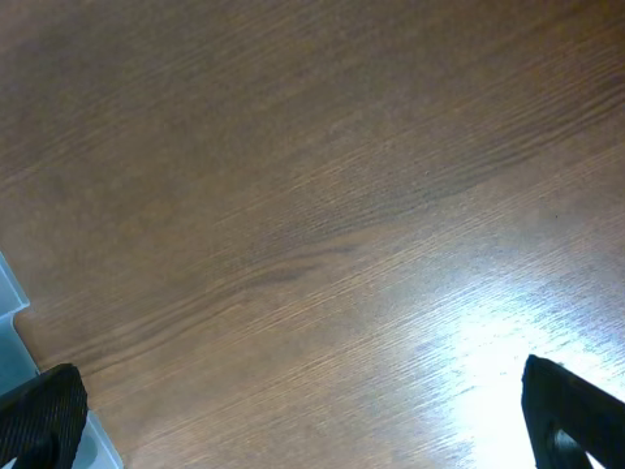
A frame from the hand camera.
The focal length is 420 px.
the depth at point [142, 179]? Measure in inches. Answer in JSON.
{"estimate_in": 13.4}
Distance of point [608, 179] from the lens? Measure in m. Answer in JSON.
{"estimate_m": 0.364}
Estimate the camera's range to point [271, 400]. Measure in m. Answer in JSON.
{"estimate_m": 0.354}
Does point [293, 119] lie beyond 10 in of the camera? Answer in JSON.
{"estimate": true}
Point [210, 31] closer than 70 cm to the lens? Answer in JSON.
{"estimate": true}
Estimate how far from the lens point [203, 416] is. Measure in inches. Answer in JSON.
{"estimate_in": 13.8}
